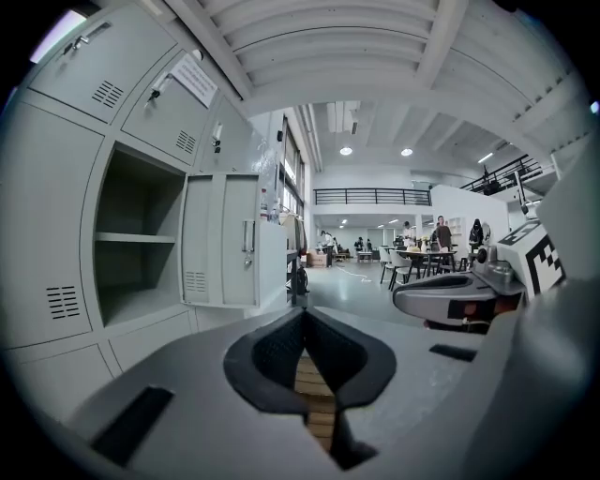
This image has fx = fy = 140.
**What's the camera's distance to the door at (225,238), in metres? Number only.**
0.39

